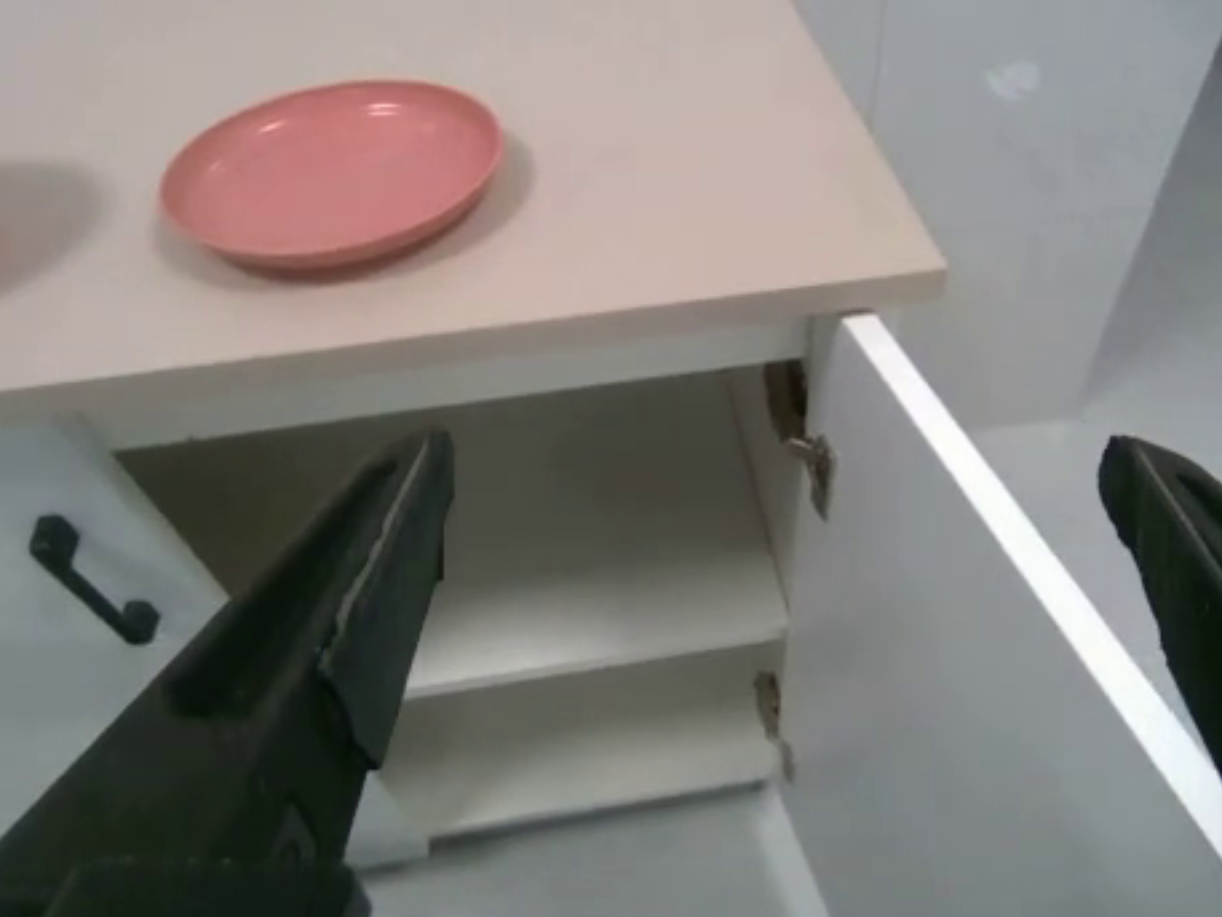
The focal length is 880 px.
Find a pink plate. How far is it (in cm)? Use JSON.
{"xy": [343, 169], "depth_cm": 48.4}
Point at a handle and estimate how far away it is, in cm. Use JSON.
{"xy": [54, 544], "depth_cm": 46.0}
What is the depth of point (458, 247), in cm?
44.3
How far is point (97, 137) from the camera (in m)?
0.50
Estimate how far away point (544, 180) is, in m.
0.48
